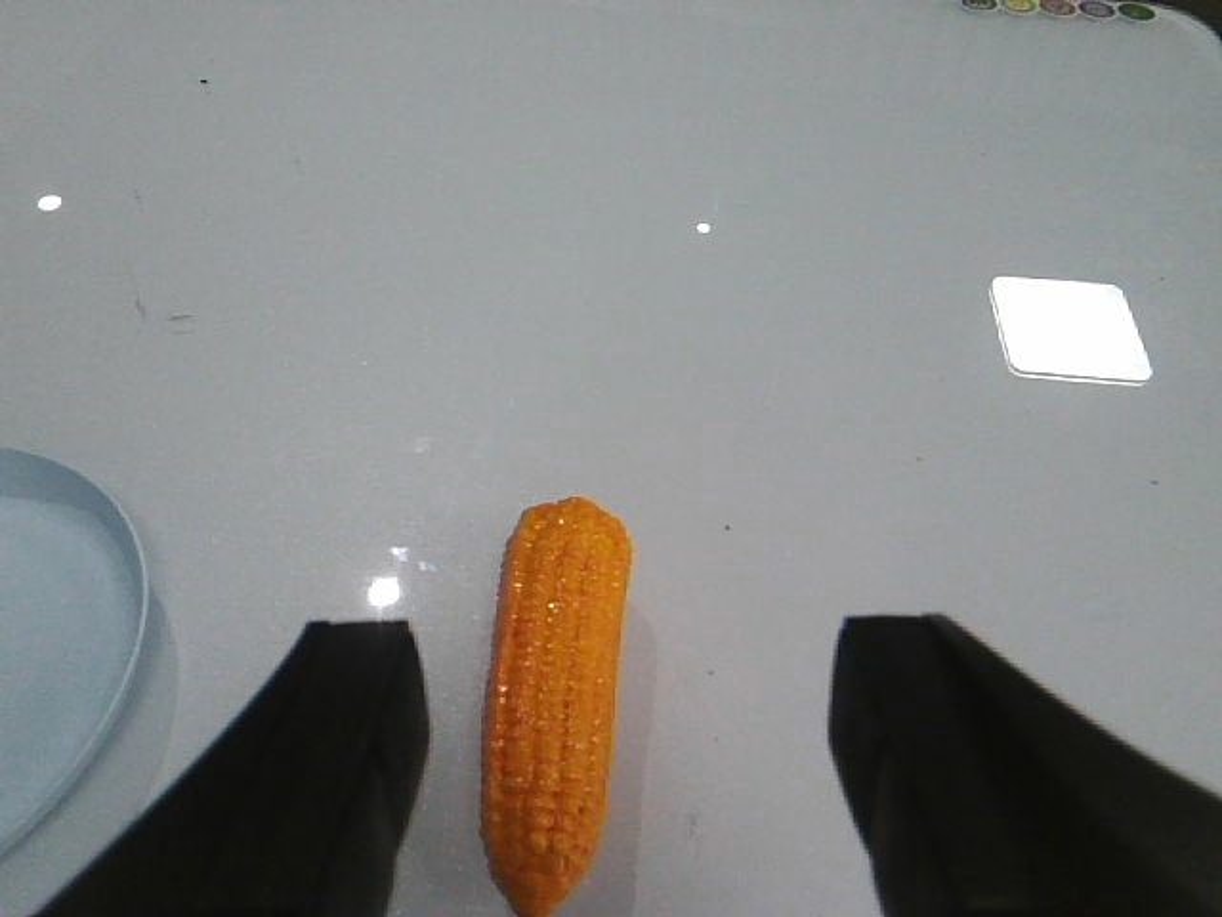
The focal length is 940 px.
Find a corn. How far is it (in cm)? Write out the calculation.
Location: (552, 715)
Endpoints: (487, 700), (616, 713)
Span in the image = √((616 − 487)² + (713 − 700)²) = 130 px
Actual span ≈ 4.1 cm
Depth = focal length × actual span / span in the image = 940 × 4.1 / 130 = 29.6 cm
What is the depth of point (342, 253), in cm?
48.6
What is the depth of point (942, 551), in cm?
37.7
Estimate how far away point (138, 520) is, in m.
0.375
